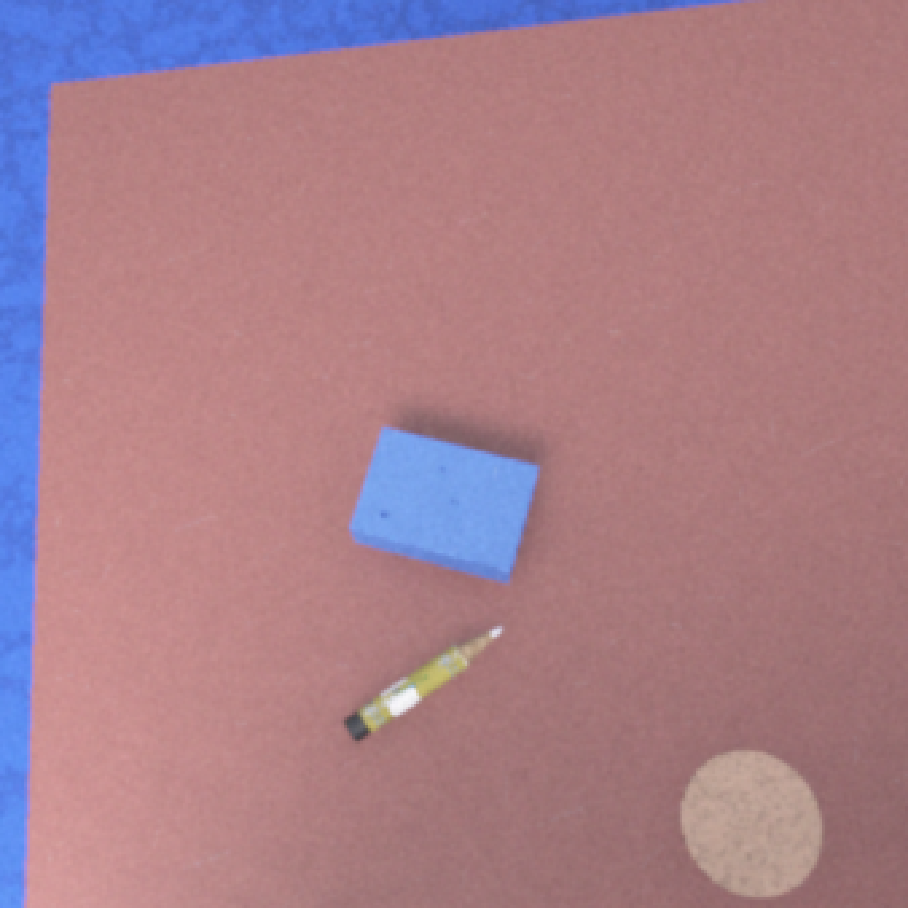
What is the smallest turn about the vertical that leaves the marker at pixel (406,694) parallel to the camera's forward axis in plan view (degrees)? 58
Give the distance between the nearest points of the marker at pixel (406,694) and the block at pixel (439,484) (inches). 1.3
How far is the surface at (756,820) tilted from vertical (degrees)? 90
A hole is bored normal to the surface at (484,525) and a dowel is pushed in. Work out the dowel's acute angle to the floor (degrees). 90
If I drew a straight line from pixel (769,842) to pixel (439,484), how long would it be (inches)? 12.9
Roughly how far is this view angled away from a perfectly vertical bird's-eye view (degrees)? 21
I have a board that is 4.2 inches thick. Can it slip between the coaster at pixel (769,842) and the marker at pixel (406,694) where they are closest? yes
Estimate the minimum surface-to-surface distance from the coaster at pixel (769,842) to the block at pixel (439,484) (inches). 7.2
